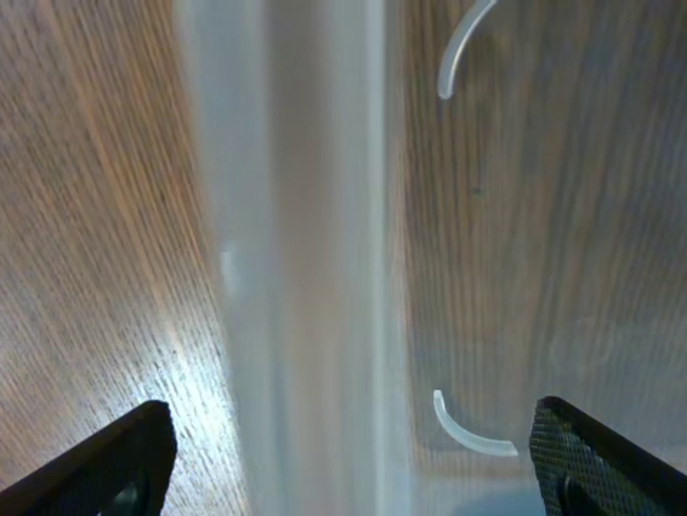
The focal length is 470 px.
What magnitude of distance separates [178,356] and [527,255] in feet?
0.358

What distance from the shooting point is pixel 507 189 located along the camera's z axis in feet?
0.387

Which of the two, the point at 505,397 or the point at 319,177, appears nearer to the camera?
the point at 319,177

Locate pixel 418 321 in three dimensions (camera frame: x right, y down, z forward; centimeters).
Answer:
(2.2, 1.9, 13.7)

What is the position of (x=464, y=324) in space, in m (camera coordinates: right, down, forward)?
(0.036, 0.020, 0.137)

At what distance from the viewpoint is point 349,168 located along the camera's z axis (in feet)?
0.387

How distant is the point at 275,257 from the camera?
0.427 feet

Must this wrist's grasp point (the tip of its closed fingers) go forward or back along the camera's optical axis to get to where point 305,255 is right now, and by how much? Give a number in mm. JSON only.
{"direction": "forward", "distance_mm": 34}

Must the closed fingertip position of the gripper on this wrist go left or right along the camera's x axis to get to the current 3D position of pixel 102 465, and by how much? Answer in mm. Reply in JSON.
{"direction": "left", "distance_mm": 38}

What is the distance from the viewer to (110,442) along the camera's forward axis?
0.075 meters

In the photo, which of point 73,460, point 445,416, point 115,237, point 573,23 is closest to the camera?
point 73,460

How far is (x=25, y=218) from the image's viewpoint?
12.9 centimetres

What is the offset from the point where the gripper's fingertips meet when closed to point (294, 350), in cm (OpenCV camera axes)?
(-1.7, -0.6, 4.9)

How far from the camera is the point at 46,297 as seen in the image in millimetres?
140

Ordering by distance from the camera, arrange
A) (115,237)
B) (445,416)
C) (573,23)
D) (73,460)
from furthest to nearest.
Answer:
(445,416) > (115,237) > (573,23) > (73,460)

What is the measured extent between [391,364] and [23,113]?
120 mm

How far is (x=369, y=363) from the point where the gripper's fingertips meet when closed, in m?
0.050

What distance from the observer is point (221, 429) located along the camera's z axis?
0.160 meters

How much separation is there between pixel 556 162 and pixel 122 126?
108mm

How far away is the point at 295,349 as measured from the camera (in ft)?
0.471

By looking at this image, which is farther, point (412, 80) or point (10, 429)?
point (10, 429)

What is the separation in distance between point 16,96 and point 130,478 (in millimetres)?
95

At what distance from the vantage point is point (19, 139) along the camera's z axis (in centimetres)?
11.9

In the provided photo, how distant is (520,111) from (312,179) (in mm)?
53

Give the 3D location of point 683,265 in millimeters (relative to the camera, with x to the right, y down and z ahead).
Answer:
(94, 2, 125)

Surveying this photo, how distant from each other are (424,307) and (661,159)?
0.071 meters
